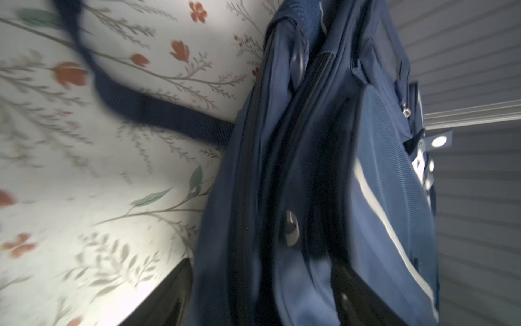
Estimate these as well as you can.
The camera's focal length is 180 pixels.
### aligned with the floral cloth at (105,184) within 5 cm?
No

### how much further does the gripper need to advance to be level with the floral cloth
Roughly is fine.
About 4 cm

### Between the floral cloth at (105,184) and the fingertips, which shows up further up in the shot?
The floral cloth at (105,184)

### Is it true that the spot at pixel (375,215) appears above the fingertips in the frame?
Yes

